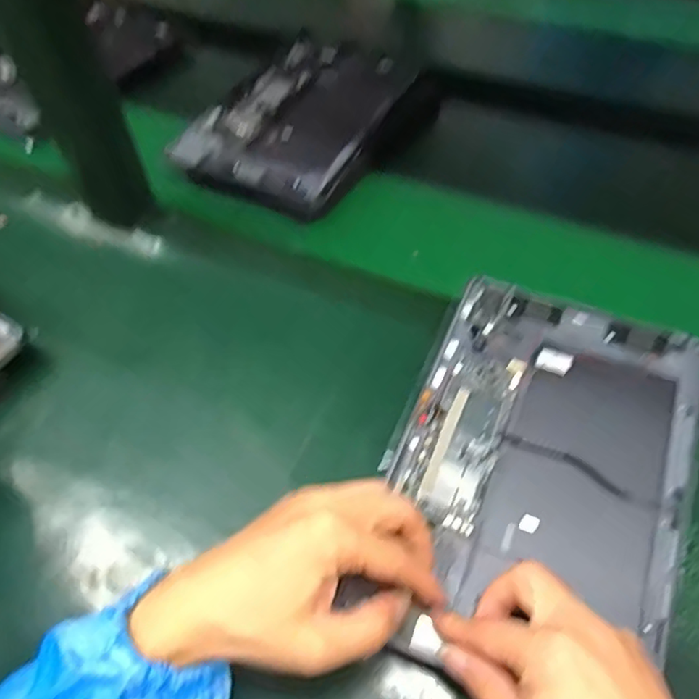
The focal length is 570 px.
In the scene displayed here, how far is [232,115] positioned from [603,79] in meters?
0.70

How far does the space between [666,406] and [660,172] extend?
50.1 cm

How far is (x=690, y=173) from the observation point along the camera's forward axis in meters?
0.72

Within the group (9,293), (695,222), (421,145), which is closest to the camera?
(9,293)

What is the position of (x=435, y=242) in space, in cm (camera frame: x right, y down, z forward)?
(7.7, -9.5, 51.1)

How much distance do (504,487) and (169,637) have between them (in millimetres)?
197

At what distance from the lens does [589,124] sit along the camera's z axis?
708 millimetres

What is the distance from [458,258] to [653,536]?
290 millimetres

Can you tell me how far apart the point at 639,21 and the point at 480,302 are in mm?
832

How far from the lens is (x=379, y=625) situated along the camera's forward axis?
0.26 m

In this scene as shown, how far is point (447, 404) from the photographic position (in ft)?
1.21

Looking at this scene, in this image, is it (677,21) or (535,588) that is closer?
(535,588)

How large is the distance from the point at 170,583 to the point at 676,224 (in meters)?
0.77

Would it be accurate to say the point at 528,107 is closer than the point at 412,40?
Yes

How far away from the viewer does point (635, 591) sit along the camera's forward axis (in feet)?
0.97

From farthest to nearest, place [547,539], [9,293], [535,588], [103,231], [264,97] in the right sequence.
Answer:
[264,97] > [103,231] > [9,293] > [547,539] > [535,588]

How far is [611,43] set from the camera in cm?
96.8

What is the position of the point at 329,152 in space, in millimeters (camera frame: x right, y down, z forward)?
(-17, -183, 547)

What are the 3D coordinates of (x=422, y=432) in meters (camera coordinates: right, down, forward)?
(0.047, 0.053, 0.358)

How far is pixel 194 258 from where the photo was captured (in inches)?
19.48

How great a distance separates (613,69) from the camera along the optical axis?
0.97m

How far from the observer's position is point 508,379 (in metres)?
0.38

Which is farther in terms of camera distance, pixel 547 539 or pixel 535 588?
pixel 547 539
